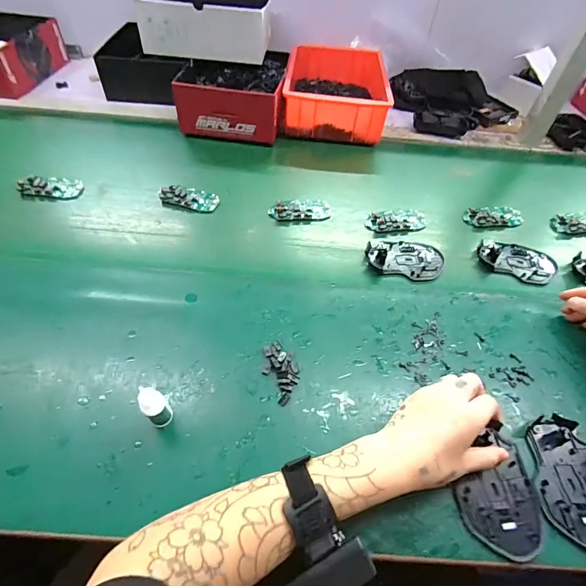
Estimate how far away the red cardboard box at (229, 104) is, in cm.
73.9
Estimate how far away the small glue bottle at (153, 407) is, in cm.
34.9
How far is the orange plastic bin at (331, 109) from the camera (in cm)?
77.4
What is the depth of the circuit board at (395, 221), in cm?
58.3
